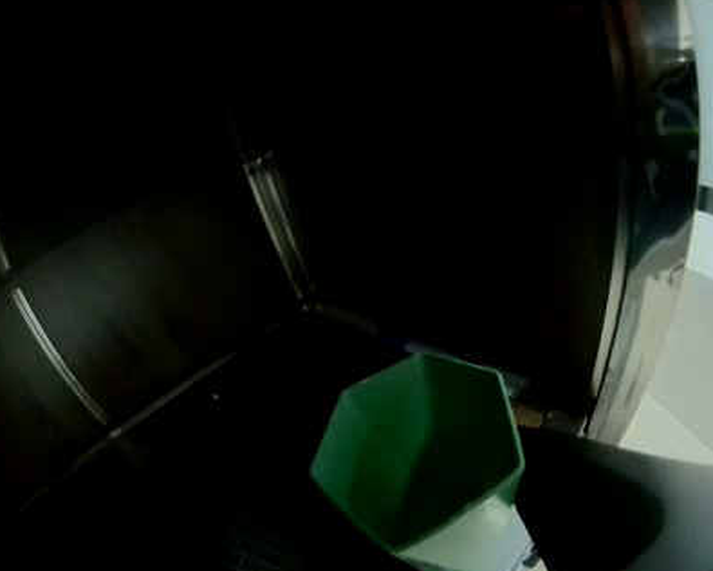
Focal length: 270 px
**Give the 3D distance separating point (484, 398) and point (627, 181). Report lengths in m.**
0.103 meters

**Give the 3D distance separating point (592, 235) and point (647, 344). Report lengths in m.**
0.064 meters

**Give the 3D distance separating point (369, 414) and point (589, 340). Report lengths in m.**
0.125 meters

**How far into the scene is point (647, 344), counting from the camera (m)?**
That's 0.085 meters.

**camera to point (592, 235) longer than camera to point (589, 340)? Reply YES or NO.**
NO

